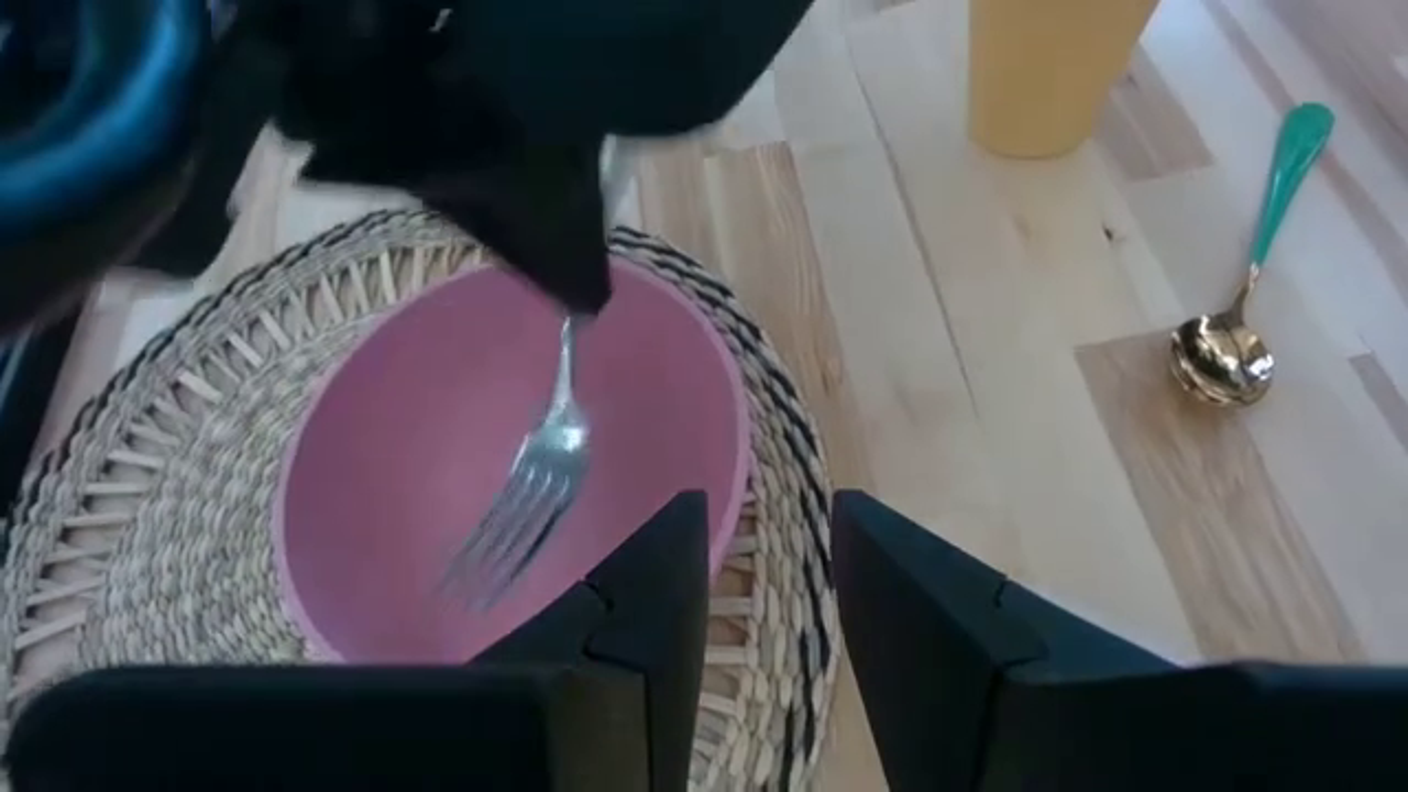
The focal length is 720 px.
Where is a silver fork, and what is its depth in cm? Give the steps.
Location: (531, 504)
Endpoints: (515, 456), (579, 486)
Apparent size = √((579 − 515)² + (486 − 456)²) = 71 px
Actual size ≈ 2.9 cm
Distance = focal length × actual size ÷ apparent size = 720 × 2.9 ÷ 71 = 29.4 cm
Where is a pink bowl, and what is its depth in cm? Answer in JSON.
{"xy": [427, 408], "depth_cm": 26.2}
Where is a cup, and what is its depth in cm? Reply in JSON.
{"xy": [1048, 45], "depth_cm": 27.3}
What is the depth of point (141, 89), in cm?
10.4
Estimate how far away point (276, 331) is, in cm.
35.5
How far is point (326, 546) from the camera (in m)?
0.231
